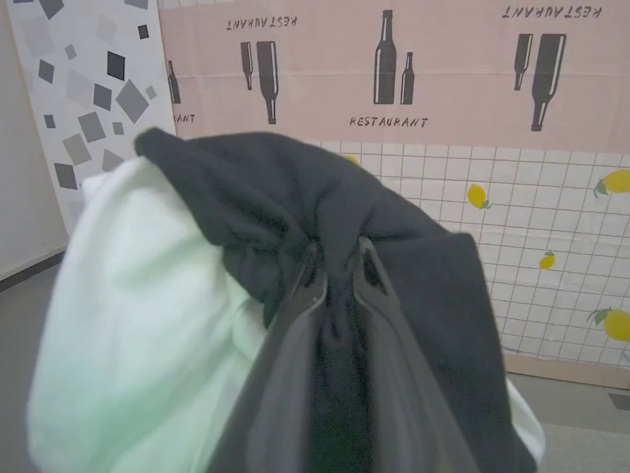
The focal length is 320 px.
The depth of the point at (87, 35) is 0.84 m.
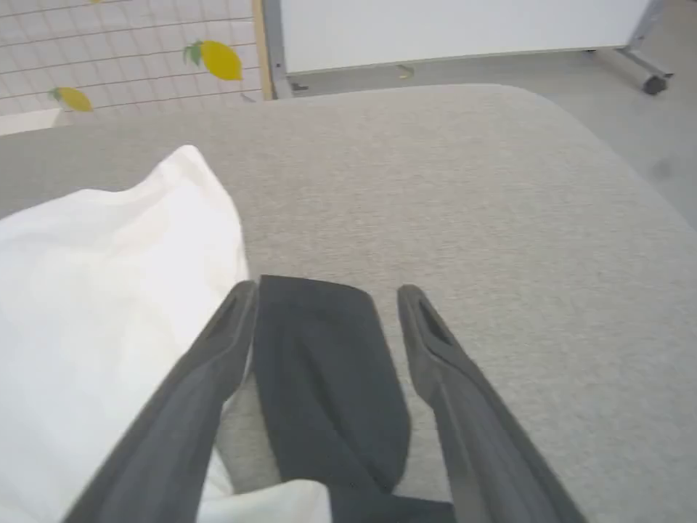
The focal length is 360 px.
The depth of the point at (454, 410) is 0.07 m.
